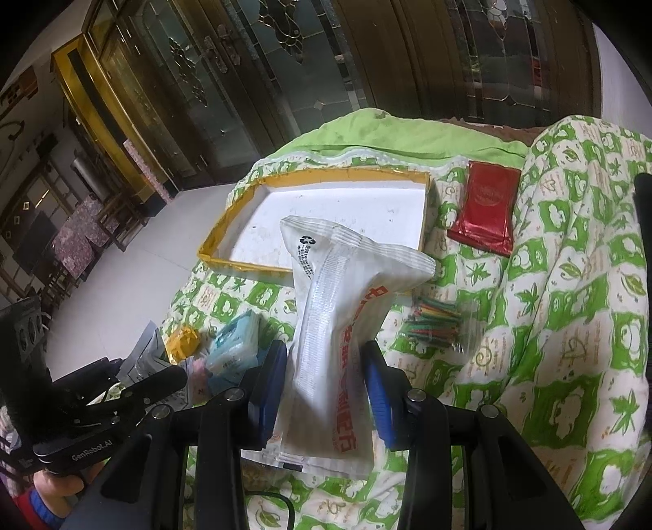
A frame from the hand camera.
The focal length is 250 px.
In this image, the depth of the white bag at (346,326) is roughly 9 centimeters.
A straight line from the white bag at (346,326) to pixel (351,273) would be 2 centimeters long.
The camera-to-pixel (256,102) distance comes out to 109 centimeters.
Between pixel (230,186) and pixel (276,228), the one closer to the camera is pixel (276,228).
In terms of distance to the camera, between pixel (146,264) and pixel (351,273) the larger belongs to pixel (146,264).
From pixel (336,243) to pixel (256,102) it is 144 centimeters.
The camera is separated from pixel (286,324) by 27 centimeters.
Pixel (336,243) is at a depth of 10 centimeters.
